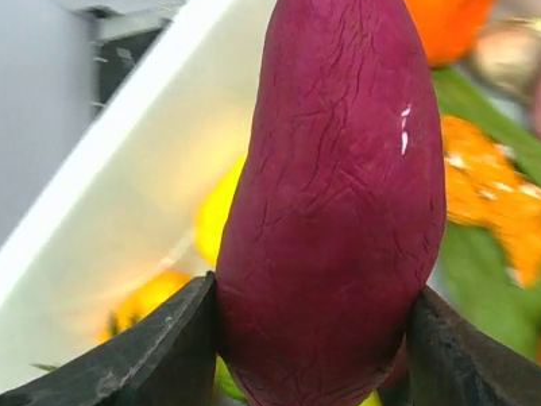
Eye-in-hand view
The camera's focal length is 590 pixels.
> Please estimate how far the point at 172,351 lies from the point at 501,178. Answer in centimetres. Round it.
22
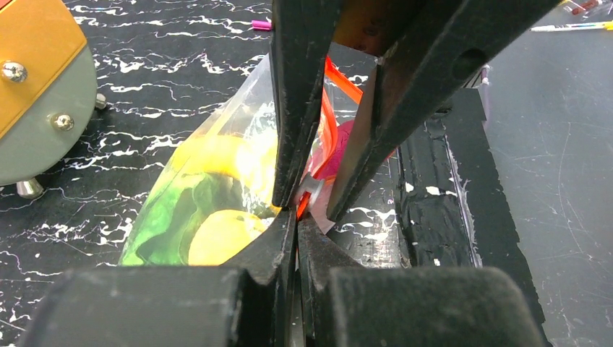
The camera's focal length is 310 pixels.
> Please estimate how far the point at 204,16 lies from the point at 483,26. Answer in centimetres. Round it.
63
